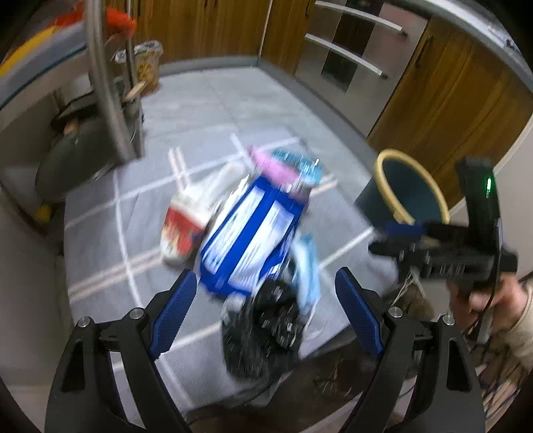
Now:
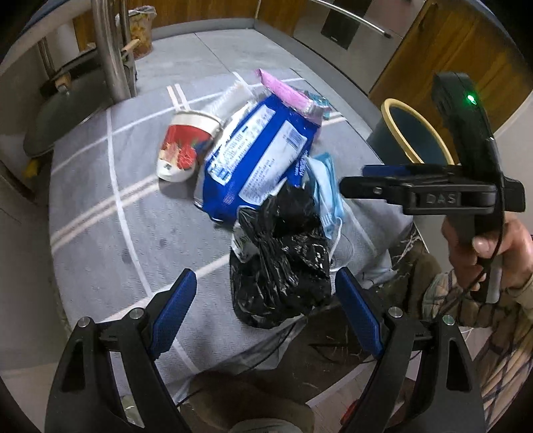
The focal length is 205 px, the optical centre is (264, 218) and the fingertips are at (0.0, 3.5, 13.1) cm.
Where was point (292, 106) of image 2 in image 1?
[279, 187]
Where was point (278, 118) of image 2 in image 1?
[267, 200]
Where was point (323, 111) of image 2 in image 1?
[311, 185]
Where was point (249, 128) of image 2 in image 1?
[239, 215]
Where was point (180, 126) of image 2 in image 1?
[178, 212]
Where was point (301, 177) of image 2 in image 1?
[284, 258]
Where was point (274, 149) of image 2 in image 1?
[260, 236]
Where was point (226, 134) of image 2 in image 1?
[219, 222]
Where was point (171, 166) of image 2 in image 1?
[172, 248]
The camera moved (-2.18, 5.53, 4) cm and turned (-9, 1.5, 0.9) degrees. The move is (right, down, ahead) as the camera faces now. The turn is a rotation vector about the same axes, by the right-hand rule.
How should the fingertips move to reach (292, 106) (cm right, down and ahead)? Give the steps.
Match in image 1: (279, 187)
Lens distortion: too large to triangulate
Depth ~ 24.3 cm
Right of the camera ~ 3.7 cm
Down from the camera ~ -15.0 cm
Offset = (right, down, depth) - fingertips = (3.7, -15.0, 24.3) - (0.0, 3.5, 13.1) = (3.7, -18.5, 11.2) cm
Between the fingers? no
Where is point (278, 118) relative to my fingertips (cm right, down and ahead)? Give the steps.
Match in image 1: (267, 200)
Lens distortion: too large to triangulate
Depth ~ 22.1 cm
Right of the camera ~ 1.7 cm
Down from the camera ~ -11.8 cm
Offset = (right, down, depth) - fingertips = (1.7, -11.8, 22.1) - (0.0, 3.5, 13.1) = (1.7, -15.3, 9.0) cm
Between the fingers? no
